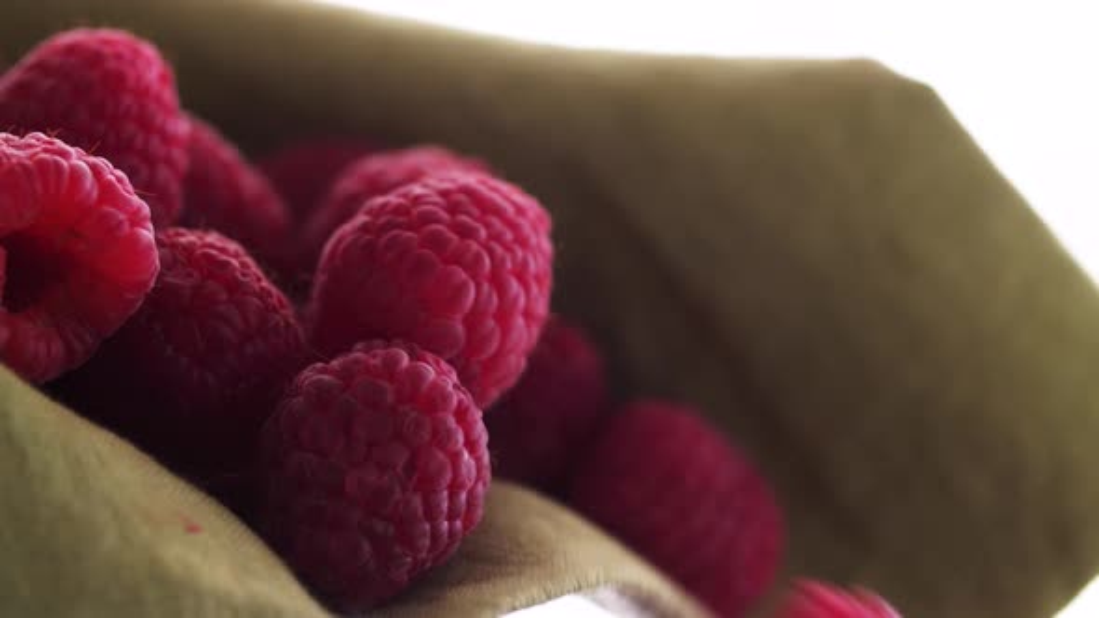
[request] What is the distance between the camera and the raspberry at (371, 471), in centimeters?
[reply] Around 15.5 cm
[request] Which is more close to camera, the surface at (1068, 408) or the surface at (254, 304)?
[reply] The surface at (254, 304)
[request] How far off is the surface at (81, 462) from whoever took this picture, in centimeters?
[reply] Around 14.2 cm
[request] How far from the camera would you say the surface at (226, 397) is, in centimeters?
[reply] Around 16.3 cm
